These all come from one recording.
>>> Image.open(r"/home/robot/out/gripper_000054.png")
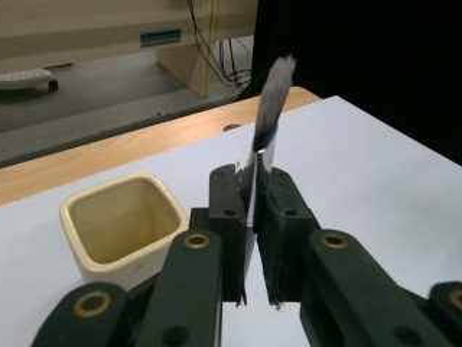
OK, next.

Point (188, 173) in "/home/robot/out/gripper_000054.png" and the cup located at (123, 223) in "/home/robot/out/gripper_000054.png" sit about 160 millimeters from each other.
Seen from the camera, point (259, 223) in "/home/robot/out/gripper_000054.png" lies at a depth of 96 millimeters.
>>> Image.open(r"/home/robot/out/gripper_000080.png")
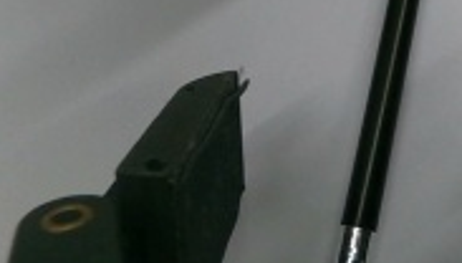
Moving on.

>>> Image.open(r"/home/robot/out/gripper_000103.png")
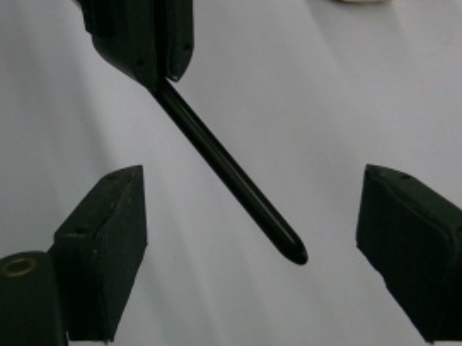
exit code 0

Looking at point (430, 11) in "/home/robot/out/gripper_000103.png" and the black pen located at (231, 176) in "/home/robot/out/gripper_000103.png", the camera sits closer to the black pen located at (231, 176) in "/home/robot/out/gripper_000103.png".
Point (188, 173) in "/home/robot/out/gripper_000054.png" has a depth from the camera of 432 millimeters.
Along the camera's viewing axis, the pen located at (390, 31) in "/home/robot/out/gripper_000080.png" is 120 millimeters out.
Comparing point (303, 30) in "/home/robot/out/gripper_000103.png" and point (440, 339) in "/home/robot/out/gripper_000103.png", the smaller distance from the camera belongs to point (440, 339) in "/home/robot/out/gripper_000103.png".
